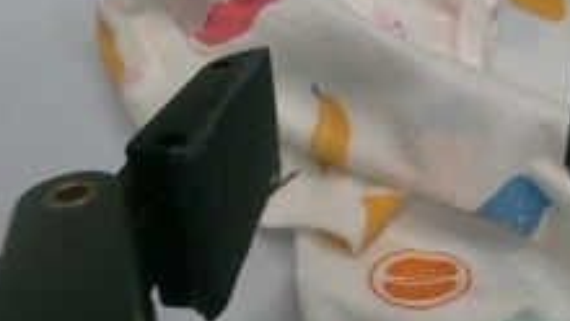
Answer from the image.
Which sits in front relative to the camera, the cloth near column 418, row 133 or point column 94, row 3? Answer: The cloth near column 418, row 133
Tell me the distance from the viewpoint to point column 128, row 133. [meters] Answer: 0.185 m
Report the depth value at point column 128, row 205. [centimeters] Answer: 8.1 cm
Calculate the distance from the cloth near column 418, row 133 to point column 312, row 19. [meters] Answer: 0.051 m
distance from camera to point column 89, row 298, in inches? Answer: 2.5 in
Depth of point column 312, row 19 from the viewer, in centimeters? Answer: 18.1 cm
